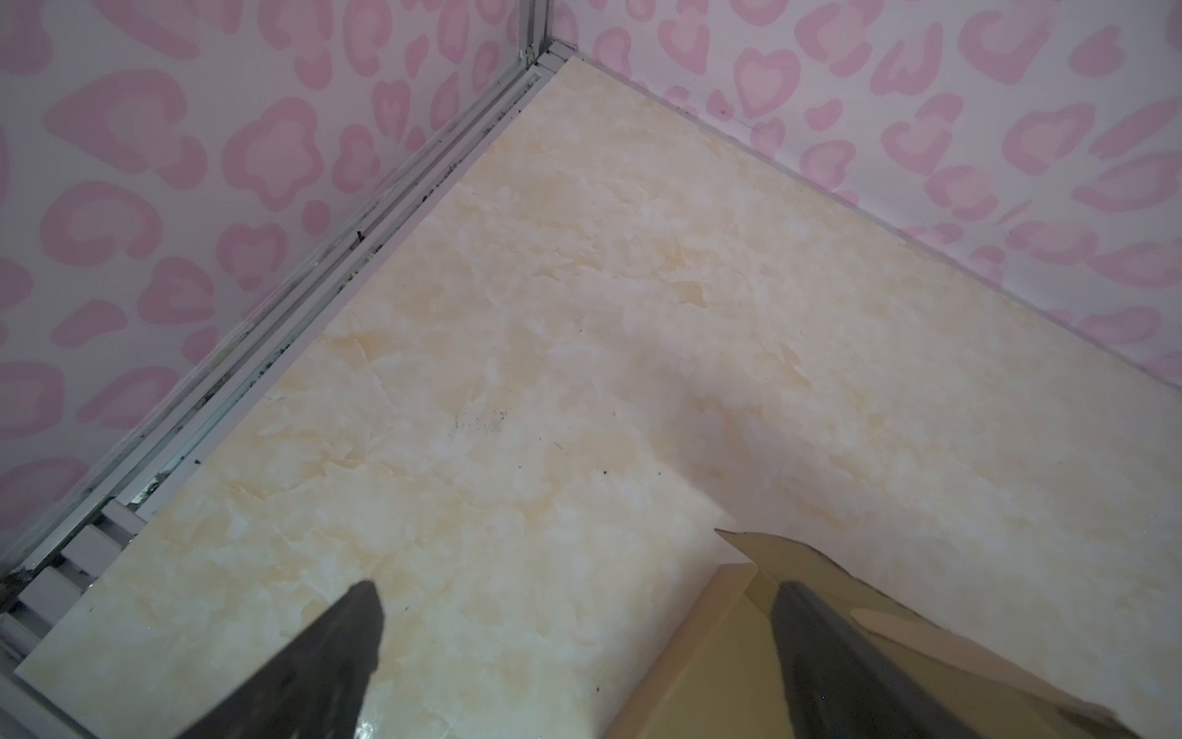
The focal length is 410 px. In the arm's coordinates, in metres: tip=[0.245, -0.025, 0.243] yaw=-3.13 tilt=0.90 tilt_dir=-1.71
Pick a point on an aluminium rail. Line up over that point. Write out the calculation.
Aluminium rail: at (359, 256)
Where the gripper would land: (519, 576)
Offset right in the image ≈ -0.167 m
Offset up in the image ≈ 0.262 m
Image right, in the arm's axes = (cos(yaw), sin(yaw)) = (cos(-3.13), sin(-3.13)) = (-1.000, -0.012)
Image up, in the arm's axes = (-sin(yaw), cos(yaw)) = (0.012, -1.000)
Move = offset right × image right + offset up × image up = -0.167 × (-1.000, -0.012) + 0.262 × (0.012, -1.000) = (0.170, -0.260) m
Goal = tip + move = (0.245, -0.025) + (0.170, -0.260) = (0.415, -0.285) m
Distance to move = √(0.170² + (-0.260)²) = 0.311 m
Lined up already (within 0.02 m)? 0.311 ≥ 0.02, so no
